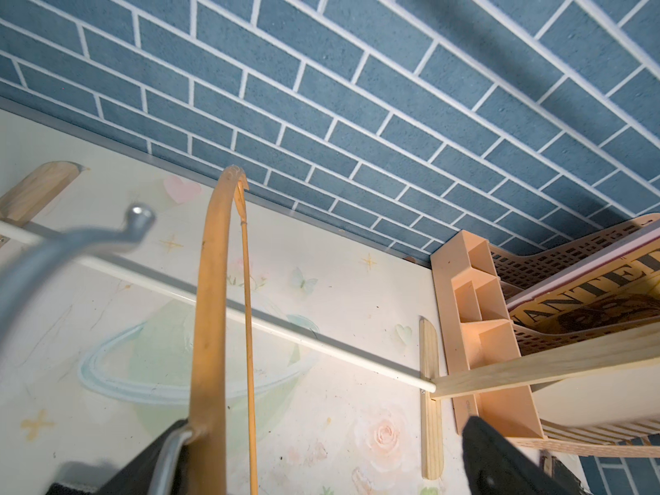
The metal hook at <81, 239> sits 33.8 cm from the camera.
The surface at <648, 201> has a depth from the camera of 45.4 cm.
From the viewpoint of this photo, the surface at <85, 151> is 39.5 cm away.
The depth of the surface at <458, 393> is 37.8 cm.
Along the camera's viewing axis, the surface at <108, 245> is 34.8 cm out.
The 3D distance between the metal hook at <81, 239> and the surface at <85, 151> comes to 13.6 cm.
